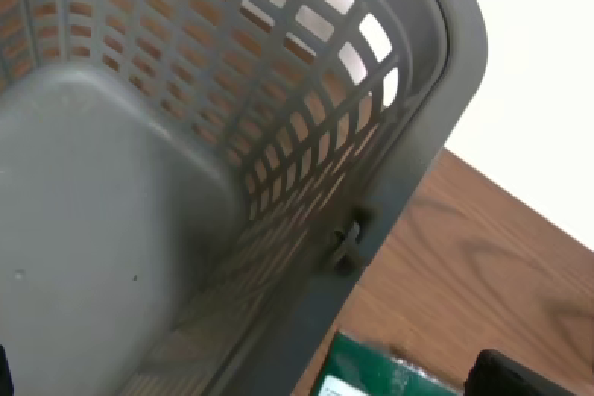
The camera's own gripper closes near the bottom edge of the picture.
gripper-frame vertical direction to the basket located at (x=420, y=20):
Up.
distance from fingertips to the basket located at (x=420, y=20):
0.202 metres.
